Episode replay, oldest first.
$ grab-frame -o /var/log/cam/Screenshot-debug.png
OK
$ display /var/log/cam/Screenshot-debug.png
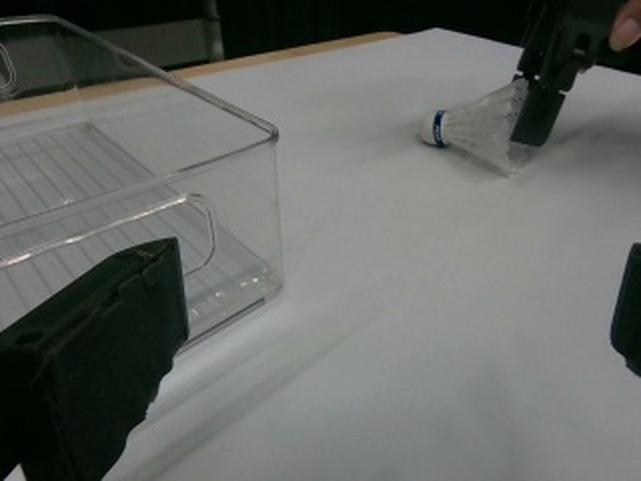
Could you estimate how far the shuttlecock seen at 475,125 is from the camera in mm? about 298mm
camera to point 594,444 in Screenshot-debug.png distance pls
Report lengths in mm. about 144mm
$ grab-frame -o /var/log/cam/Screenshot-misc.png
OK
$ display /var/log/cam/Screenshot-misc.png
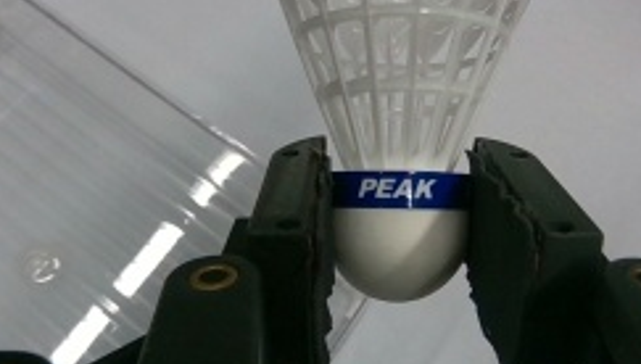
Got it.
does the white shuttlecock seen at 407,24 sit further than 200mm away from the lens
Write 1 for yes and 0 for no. 0
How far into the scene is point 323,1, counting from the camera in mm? about 88mm
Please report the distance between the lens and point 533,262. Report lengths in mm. about 75mm
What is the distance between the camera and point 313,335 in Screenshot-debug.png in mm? about 184mm
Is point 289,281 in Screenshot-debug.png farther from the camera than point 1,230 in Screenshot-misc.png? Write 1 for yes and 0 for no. 0
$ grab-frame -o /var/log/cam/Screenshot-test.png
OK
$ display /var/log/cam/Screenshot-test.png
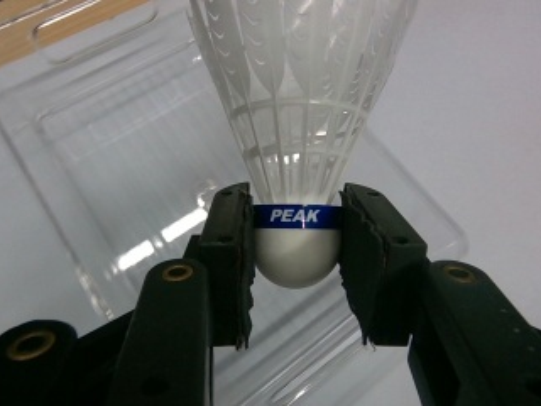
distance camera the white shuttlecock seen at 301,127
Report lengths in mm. about 89mm
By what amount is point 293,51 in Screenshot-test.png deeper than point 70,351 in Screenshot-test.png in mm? about 26mm
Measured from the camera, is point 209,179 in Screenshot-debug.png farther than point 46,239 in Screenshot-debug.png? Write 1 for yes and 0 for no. 1
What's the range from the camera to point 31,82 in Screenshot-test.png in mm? about 277mm
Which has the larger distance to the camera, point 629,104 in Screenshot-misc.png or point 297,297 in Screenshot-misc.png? point 629,104 in Screenshot-misc.png
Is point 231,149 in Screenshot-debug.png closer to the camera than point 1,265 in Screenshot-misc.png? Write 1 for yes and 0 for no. 1
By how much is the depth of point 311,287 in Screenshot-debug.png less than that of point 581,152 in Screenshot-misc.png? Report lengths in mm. 74mm
